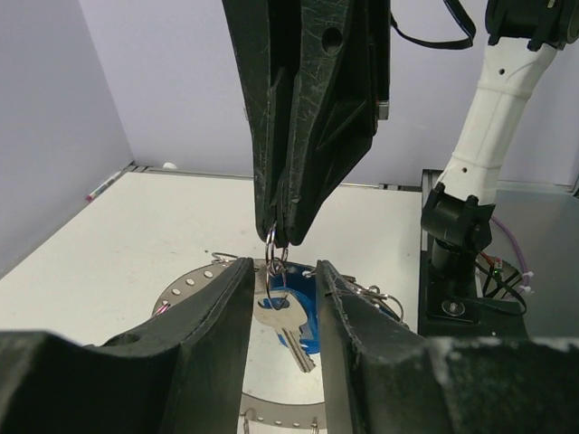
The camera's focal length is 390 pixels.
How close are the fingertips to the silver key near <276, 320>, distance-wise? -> 1.6 inches
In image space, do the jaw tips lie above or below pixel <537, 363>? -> above
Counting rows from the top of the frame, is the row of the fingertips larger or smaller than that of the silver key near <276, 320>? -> smaller
